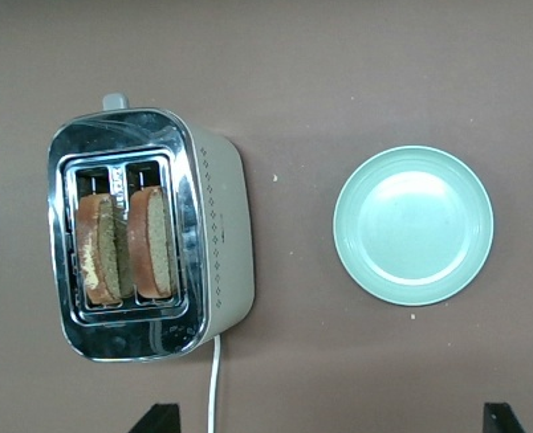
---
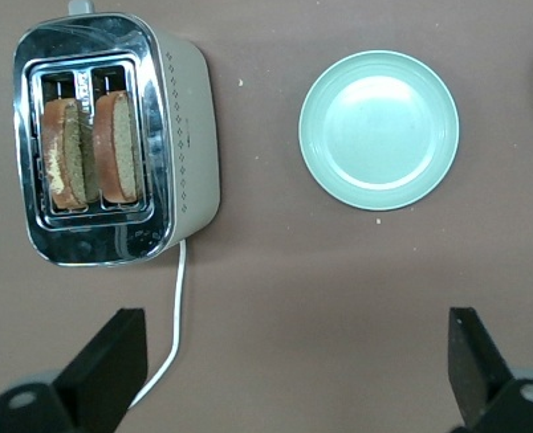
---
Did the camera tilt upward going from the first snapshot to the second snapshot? no
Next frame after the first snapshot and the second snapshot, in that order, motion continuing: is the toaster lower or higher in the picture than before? higher
